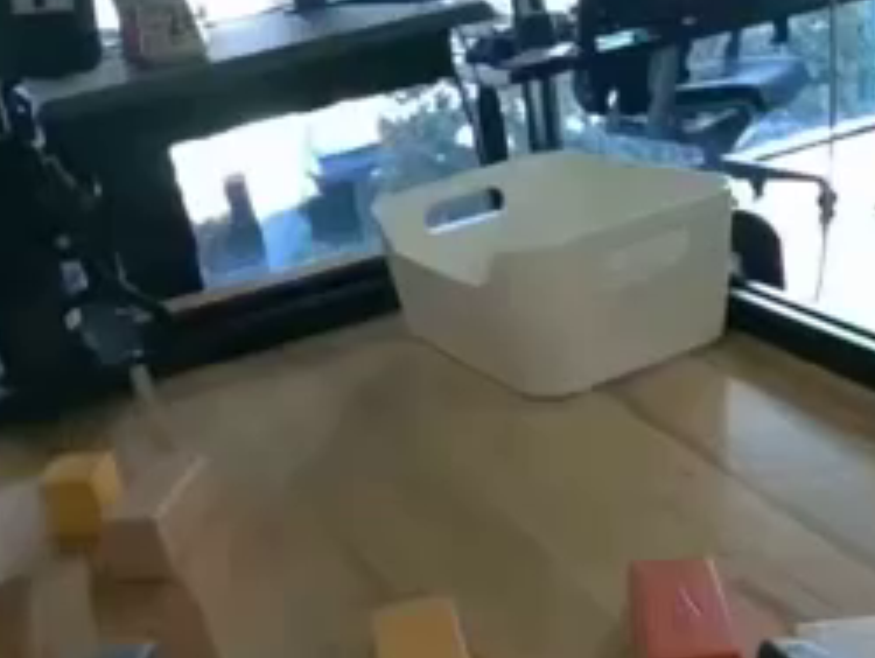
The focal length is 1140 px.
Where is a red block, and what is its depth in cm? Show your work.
Position in the image: (684, 635)
Opposite edges: (634, 635), (728, 625)
Span in the image = √((728 - 634)² + (635 - 625)²) = 95 px
Physical span ≈ 2.9 cm
Depth = focal length · physical span / span in the image = 1140 · 2.9 / 95 = 34.8 cm
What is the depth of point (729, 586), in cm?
40.3
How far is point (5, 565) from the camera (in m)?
0.528
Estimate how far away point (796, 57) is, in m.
3.486
